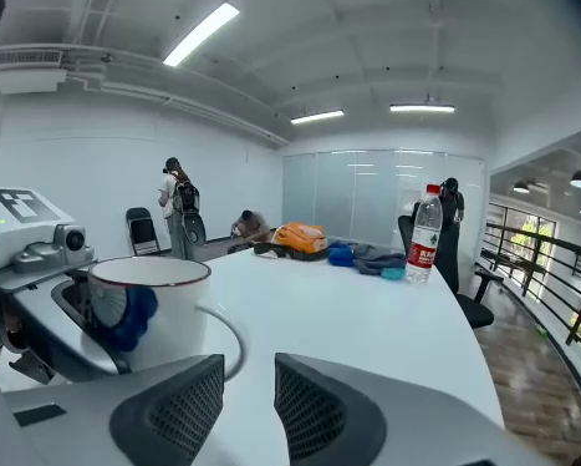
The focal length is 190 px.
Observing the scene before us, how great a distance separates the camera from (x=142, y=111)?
8.068 feet

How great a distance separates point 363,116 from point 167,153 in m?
4.717

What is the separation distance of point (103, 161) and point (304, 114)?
504.5 centimetres

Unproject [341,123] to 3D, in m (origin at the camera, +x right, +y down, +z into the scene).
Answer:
(1.440, -2.919, 4.887)

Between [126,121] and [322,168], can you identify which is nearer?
[126,121]

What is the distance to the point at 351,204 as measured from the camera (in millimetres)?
4963

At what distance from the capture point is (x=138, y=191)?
102.29 inches

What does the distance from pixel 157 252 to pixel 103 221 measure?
1.111m

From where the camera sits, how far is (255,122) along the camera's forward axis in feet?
14.664

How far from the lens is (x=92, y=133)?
180.5 cm

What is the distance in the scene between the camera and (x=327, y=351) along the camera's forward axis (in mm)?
210

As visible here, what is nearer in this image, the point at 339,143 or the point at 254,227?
the point at 254,227

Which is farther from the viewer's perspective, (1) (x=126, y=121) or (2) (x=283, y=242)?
(1) (x=126, y=121)

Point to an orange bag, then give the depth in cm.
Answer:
(299, 237), 57.5 cm

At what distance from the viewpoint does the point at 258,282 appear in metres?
0.397

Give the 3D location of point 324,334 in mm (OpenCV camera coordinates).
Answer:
(52, 140, 244)

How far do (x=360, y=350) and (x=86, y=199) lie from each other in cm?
362.3

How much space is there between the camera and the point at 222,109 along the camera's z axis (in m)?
3.585
